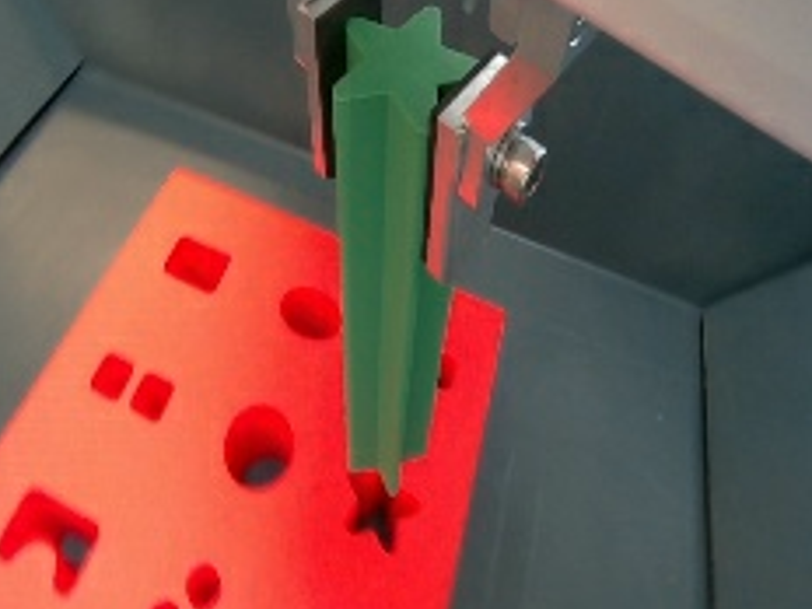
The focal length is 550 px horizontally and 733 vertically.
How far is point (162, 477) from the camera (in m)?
0.267
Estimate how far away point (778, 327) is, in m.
0.347
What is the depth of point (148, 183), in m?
0.419
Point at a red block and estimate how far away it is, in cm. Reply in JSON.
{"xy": [169, 540], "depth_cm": 25.4}
